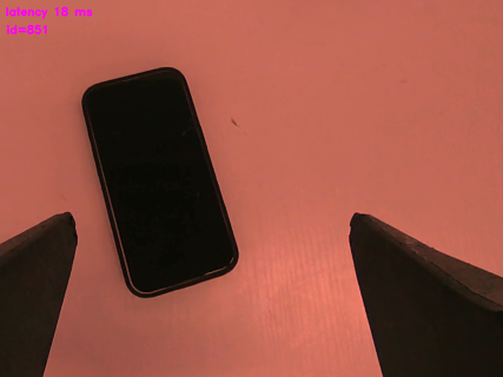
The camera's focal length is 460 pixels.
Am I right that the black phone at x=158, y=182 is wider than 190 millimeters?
No

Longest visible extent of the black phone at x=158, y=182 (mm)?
Roughly 150 millimeters

